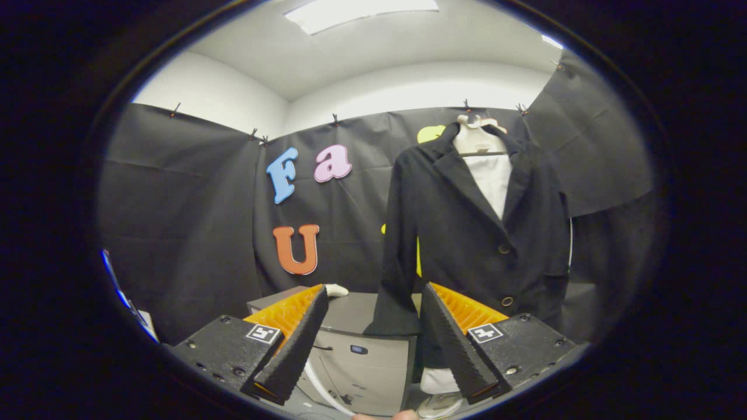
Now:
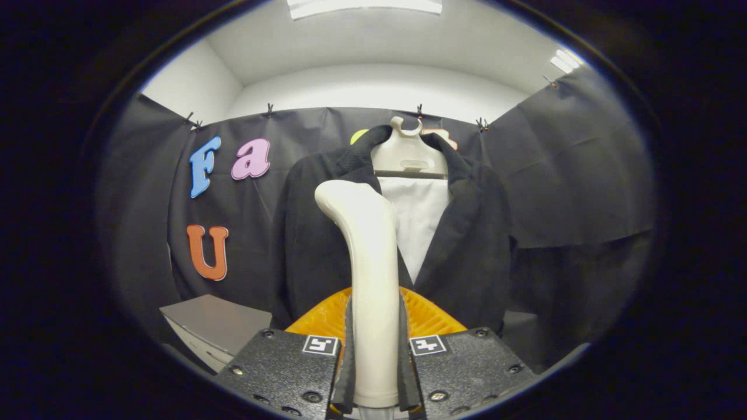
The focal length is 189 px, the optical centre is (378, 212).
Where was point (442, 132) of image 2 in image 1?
[492, 121]
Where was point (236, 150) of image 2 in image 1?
[314, 157]
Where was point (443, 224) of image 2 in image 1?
[511, 183]
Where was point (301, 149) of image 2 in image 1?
[376, 149]
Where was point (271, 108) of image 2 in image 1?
[336, 118]
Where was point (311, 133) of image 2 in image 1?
[381, 135]
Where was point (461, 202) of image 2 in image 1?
[519, 167]
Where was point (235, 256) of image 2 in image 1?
[326, 250]
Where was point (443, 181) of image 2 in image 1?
[505, 155]
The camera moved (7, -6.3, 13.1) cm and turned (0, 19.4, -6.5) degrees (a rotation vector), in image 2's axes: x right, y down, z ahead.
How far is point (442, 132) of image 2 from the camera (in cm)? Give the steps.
Match in image 1: (492, 121)
Lens distortion: too large to triangulate
Depth by eye ≈ 85.7 cm
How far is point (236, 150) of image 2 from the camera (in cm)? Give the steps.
Match in image 1: (314, 157)
Lens distortion: too large to triangulate
Depth by eye ≈ 66.8 cm
